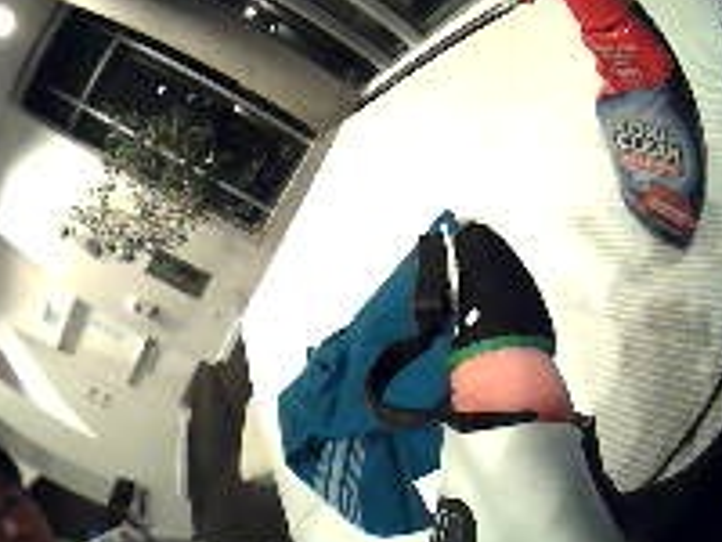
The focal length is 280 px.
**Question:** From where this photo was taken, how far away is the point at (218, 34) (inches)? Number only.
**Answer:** 65.5

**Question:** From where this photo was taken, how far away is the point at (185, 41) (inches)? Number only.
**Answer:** 63.5

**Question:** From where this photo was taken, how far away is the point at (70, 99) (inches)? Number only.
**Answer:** 67.2

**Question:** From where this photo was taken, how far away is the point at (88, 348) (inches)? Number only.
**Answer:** 93.4

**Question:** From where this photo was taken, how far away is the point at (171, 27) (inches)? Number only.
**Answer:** 57.4

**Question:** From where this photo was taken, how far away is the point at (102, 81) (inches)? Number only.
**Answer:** 74.4

